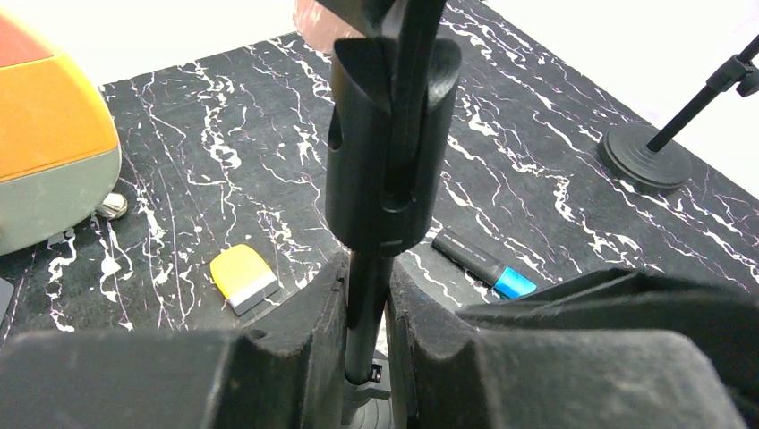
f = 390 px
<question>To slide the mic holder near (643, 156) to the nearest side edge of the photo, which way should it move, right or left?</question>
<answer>right</answer>
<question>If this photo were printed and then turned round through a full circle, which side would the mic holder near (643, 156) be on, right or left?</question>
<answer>right</answer>
